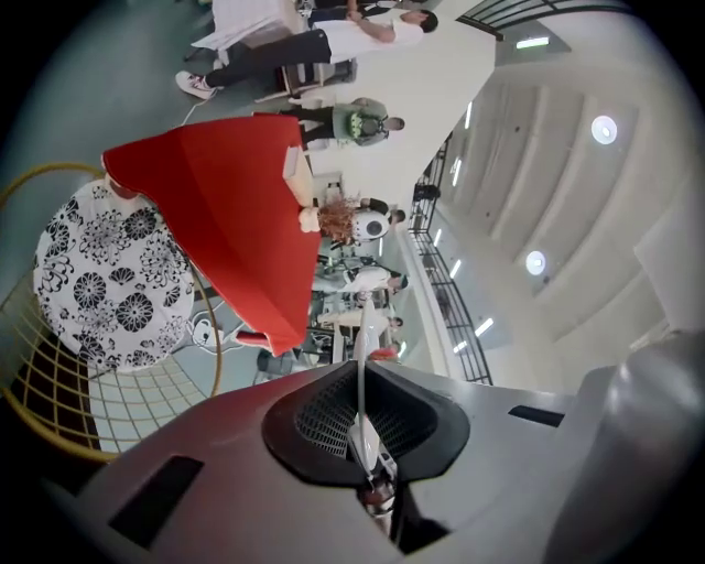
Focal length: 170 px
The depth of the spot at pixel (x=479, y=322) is 139.8in.
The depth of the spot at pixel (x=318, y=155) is 98.2in.
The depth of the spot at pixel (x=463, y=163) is 160.7in.
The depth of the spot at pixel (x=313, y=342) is 115.6in.
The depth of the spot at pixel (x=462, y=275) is 170.2in.
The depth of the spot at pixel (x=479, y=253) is 175.2in.
